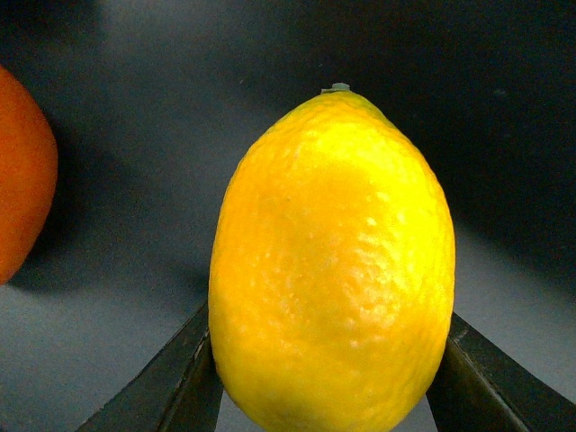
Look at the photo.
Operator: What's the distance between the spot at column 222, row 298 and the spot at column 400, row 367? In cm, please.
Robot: 3.5
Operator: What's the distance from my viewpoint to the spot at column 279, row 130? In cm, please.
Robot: 7.4
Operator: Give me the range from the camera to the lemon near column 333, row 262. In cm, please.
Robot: 6.2
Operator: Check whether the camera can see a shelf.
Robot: No.
